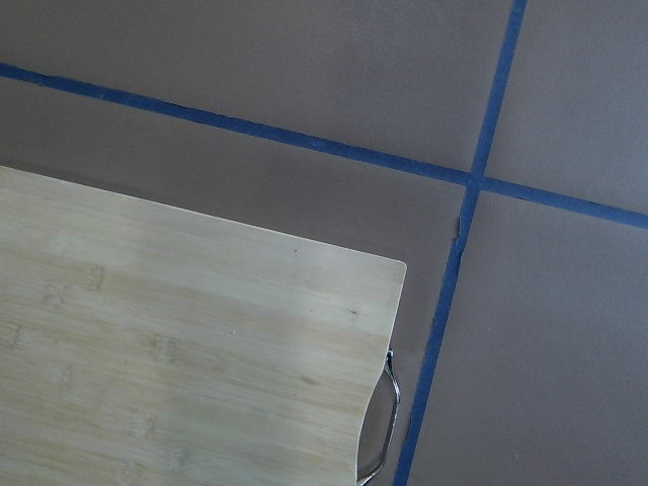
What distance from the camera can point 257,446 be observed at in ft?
1.125

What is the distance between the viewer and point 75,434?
344mm

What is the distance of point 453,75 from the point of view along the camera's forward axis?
0.354 metres

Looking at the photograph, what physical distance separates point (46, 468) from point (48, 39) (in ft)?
1.061

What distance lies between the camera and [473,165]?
353mm

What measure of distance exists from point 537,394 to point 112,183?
0.358 m

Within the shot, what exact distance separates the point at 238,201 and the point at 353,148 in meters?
0.096

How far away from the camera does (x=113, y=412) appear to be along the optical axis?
13.54 inches

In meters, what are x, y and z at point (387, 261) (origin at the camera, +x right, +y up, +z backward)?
(0.045, -0.015, -0.343)

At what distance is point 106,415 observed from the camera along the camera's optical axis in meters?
0.344

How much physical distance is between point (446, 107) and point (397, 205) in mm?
82

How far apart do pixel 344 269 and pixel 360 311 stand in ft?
0.107

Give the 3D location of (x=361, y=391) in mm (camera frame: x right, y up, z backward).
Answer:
(27, -110, -342)

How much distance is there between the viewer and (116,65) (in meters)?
0.358

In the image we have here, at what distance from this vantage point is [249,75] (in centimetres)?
35.6

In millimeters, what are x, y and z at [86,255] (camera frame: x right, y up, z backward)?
(-176, -10, -346)

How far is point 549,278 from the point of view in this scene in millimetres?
351

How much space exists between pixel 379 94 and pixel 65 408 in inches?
13.01
